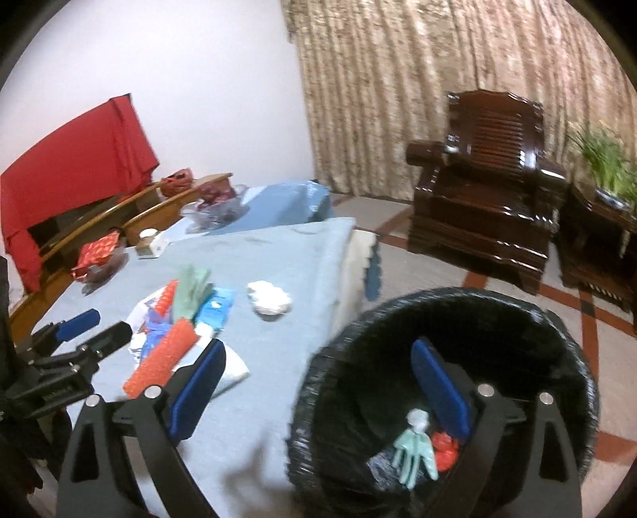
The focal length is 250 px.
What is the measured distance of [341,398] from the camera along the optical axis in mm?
237

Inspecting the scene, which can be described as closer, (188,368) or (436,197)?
(188,368)

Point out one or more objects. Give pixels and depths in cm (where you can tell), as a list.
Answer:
- red cloth (71, 159)
- green glove (413, 450)
- black-lined trash bin (450, 318): 28.5 cm

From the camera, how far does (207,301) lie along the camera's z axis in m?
0.38

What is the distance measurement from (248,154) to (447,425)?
7.618 ft

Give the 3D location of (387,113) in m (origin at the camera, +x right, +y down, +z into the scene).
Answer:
(0.595, -1.377, 1.751)

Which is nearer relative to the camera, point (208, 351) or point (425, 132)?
point (208, 351)

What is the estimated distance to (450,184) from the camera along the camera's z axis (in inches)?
49.24

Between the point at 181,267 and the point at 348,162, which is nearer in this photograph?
the point at 181,267

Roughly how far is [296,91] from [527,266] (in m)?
2.57

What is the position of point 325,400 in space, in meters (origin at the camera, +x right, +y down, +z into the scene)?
(0.006, 0.125, 0.214)

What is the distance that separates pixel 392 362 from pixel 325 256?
0.21 meters

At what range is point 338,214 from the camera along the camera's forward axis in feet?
6.68

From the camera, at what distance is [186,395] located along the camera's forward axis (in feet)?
0.23

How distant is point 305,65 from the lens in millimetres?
1927

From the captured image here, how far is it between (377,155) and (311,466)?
232.1cm

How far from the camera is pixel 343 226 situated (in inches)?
19.90

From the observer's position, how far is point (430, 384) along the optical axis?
0.09 meters
